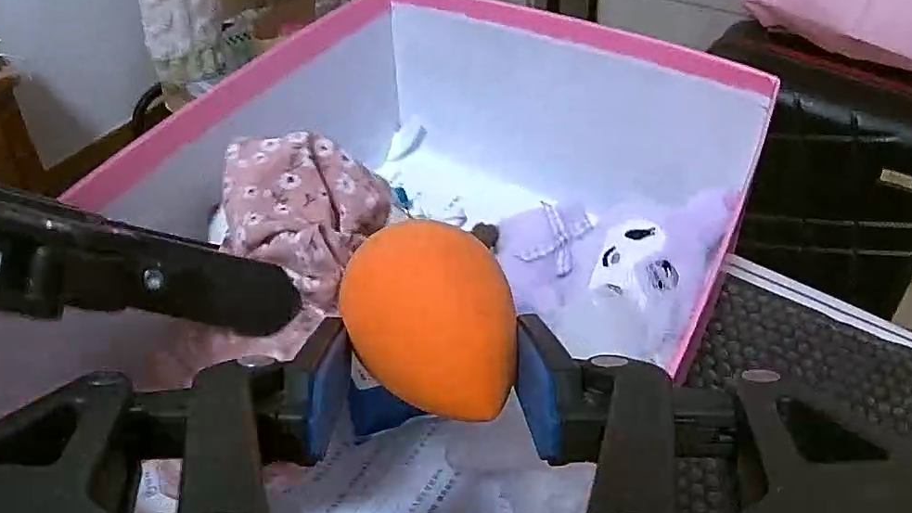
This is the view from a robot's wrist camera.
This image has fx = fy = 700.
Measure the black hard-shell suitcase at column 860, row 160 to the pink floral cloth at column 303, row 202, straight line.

Around 725 millimetres.

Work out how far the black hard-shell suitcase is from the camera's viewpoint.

Around 683 millimetres.

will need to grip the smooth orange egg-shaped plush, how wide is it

Around 34 millimetres.

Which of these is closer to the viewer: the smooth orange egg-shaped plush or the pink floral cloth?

The smooth orange egg-shaped plush.

